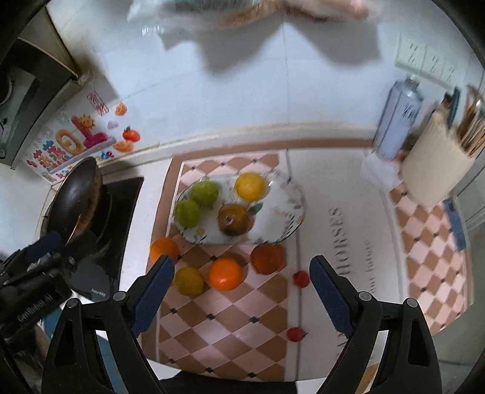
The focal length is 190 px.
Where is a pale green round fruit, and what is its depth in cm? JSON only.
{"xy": [204, 192], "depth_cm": 38.1}
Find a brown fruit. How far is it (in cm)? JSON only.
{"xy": [235, 222], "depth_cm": 32.2}
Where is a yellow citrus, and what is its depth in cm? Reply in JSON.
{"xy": [250, 185], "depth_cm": 35.2}
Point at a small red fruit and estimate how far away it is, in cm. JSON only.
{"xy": [300, 278], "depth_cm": 29.5}
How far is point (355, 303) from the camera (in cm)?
6.3
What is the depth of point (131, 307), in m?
0.06
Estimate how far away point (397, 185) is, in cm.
34.3
